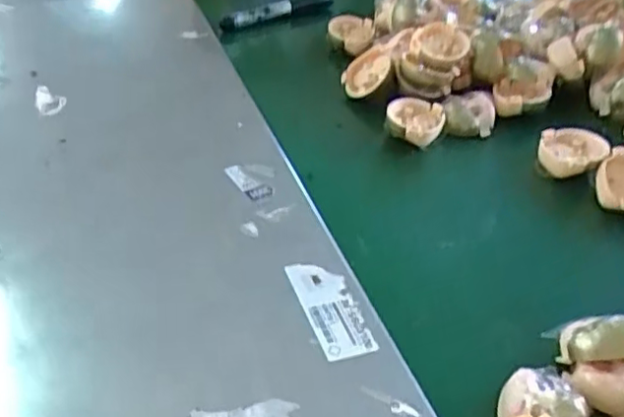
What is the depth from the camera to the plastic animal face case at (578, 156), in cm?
51.4
